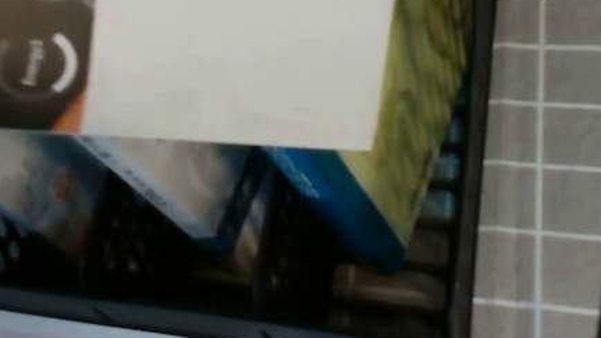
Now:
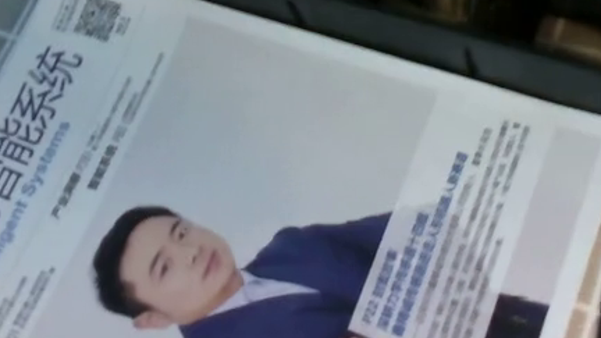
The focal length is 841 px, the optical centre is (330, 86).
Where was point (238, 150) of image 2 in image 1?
out of view
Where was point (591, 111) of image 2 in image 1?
out of view
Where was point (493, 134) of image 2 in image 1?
out of view
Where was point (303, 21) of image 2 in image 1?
[111, 320]
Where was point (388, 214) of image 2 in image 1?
out of view
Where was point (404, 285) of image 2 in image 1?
out of view
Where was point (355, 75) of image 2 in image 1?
out of view
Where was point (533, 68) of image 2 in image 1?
out of view
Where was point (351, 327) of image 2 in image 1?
out of view
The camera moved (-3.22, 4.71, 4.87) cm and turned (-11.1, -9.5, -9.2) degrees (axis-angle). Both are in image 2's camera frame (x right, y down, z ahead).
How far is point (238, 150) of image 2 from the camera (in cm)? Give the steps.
In image 1: out of view, so can't triangulate
Depth by eye ≈ 37.8 cm
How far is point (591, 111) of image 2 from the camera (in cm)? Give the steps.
In image 1: out of view, so can't triangulate
Depth by eye ≈ 33.9 cm
